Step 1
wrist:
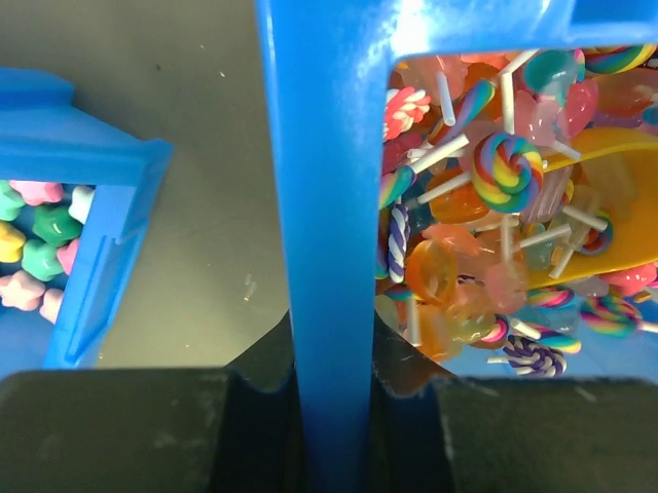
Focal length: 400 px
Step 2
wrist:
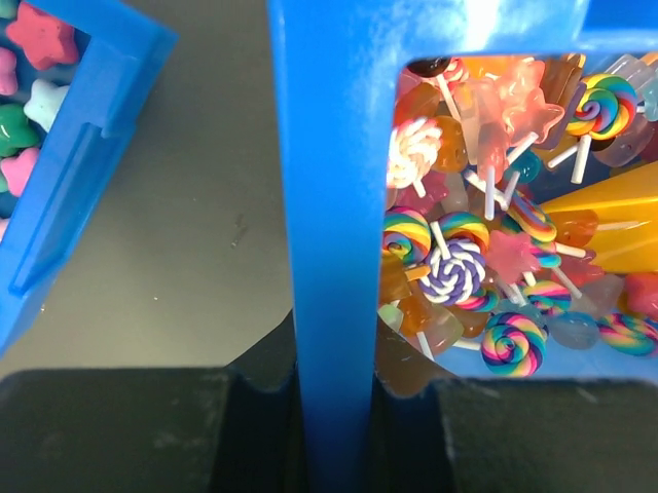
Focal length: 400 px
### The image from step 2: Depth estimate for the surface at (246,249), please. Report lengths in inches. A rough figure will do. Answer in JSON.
{"estimate_in": 8}

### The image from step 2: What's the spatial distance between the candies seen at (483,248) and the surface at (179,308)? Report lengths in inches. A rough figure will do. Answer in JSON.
{"estimate_in": 6}

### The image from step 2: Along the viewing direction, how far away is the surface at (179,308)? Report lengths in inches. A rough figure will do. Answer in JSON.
{"estimate_in": 9}

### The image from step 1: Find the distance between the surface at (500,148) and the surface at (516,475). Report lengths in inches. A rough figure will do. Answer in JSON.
{"estimate_in": 5}

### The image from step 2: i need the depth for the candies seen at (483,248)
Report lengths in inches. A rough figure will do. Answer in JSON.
{"estimate_in": 6}

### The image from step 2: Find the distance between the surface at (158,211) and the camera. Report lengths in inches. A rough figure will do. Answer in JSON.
{"estimate_in": 8}

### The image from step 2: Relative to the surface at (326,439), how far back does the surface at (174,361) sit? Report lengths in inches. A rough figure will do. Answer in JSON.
{"estimate_in": 6}

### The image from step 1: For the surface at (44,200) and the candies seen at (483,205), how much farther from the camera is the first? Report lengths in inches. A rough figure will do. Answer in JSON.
{"estimate_in": 2}

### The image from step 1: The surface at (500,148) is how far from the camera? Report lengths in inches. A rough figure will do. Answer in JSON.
{"estimate_in": 5}

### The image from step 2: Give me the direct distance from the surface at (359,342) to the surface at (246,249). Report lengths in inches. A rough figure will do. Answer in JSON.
{"estimate_in": 6}

